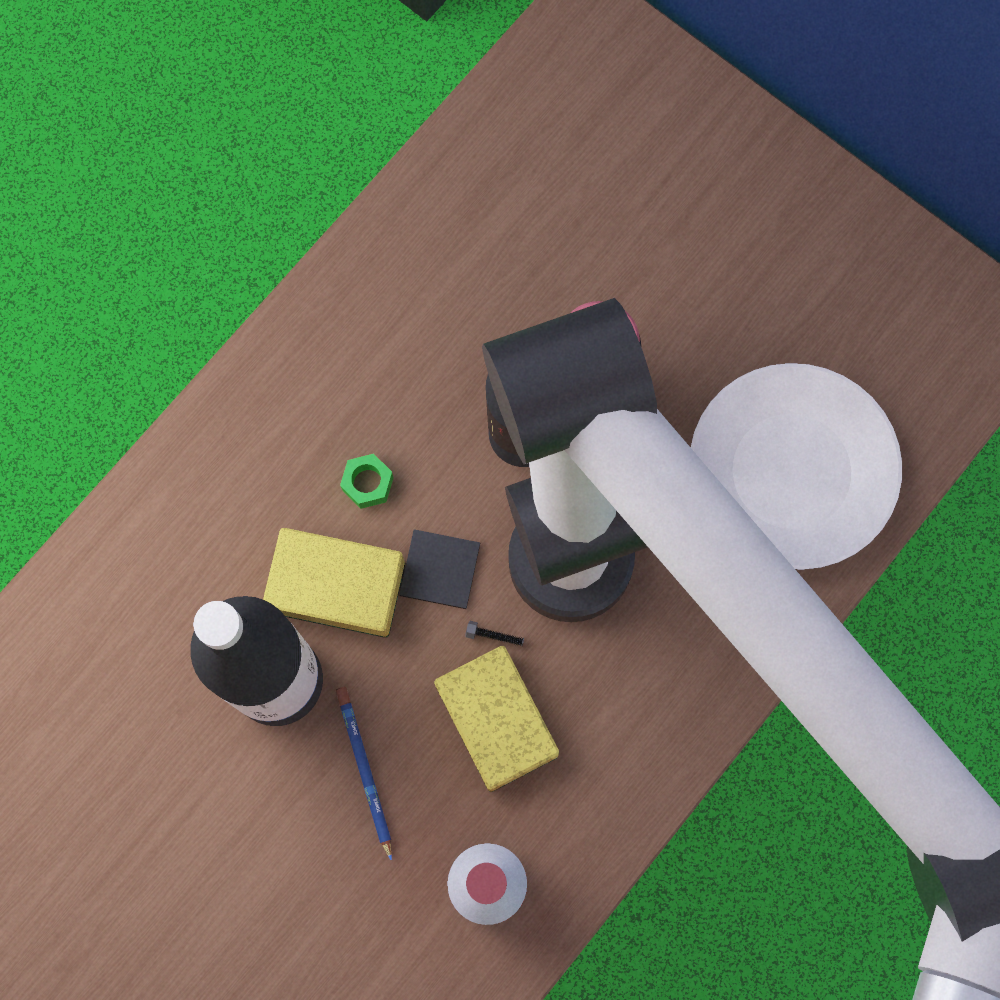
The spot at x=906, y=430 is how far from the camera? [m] It's roughly 1.51 metres from the lens.
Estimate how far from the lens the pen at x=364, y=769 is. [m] It's roughly 1.44 metres from the lens.
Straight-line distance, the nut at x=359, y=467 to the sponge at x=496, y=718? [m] About 0.24 metres, straight-line.
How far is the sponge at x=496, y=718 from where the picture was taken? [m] Approximately 1.42 metres.
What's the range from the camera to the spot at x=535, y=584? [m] 1.45 metres from the camera.
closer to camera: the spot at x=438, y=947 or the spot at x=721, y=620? Going with the spot at x=721, y=620.
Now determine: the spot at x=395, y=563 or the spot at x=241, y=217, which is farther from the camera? the spot at x=241, y=217
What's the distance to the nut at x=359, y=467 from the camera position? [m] Close to 1.49 metres.
